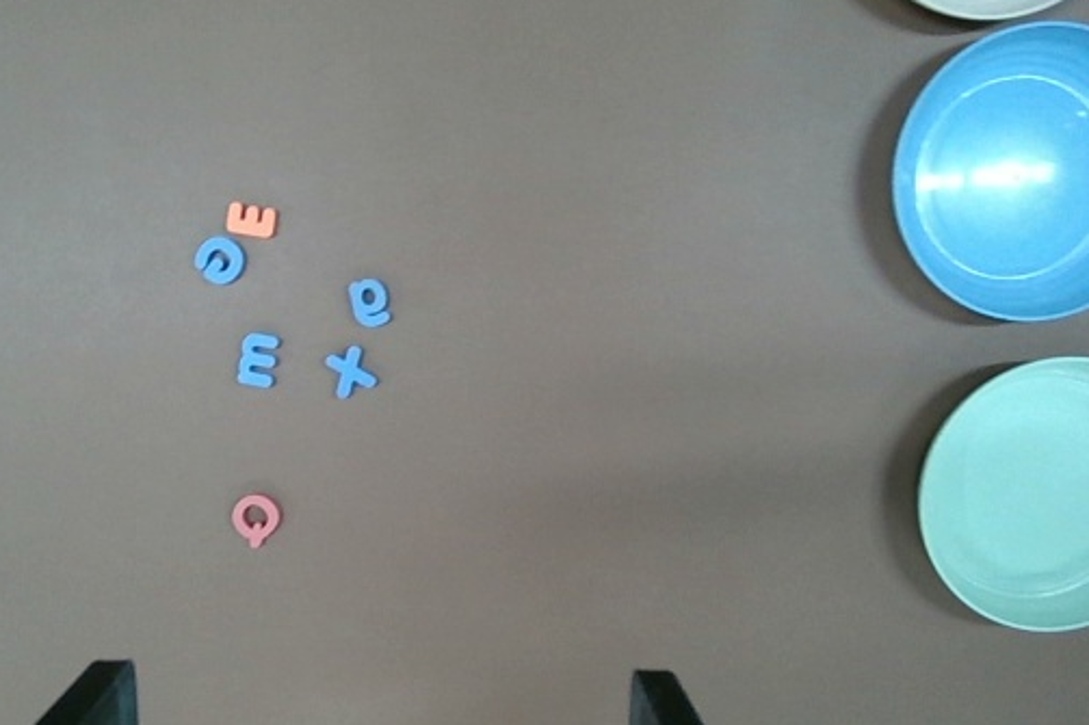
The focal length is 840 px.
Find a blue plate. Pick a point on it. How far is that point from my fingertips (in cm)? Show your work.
Where the fingertips would meet: at (384, 709), depth ≈ 16.4 cm
Blue plate: at (1009, 146), depth ≈ 58.0 cm
Forward = object depth - fingertip depth = 58.0 - 16.4 = 41.6 cm
Right of the fingertips ≈ 41.0 cm
Down from the fingertips ≈ -23.4 cm
Distance = √(forward² + right² + down²) = √(41.6² + 41.0² + (-23.4)²) = 62.9 cm
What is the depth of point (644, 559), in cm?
61.5
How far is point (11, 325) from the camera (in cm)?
59.3
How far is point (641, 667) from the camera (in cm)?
62.5
